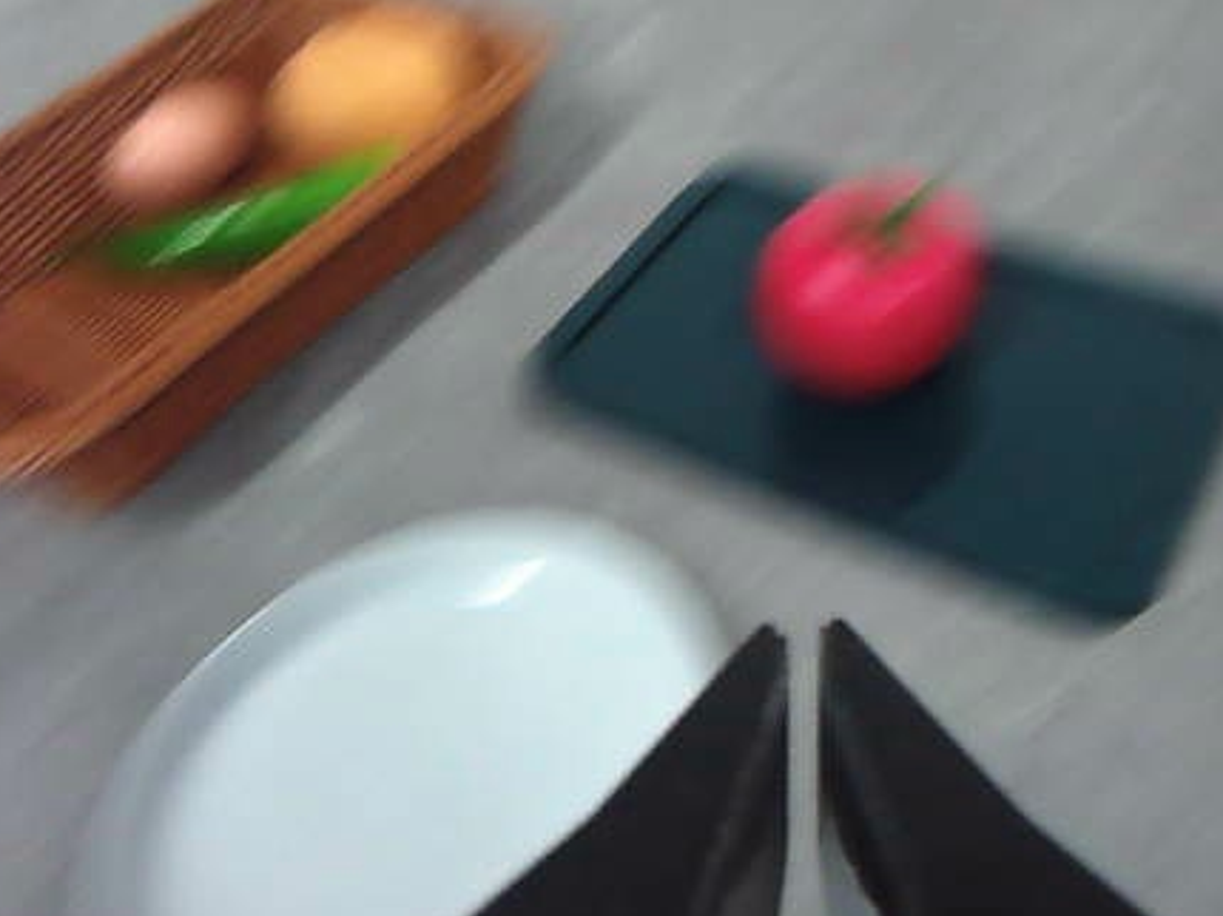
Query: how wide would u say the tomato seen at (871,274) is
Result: 8.5cm.
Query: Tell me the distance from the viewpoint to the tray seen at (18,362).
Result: 55.3cm.
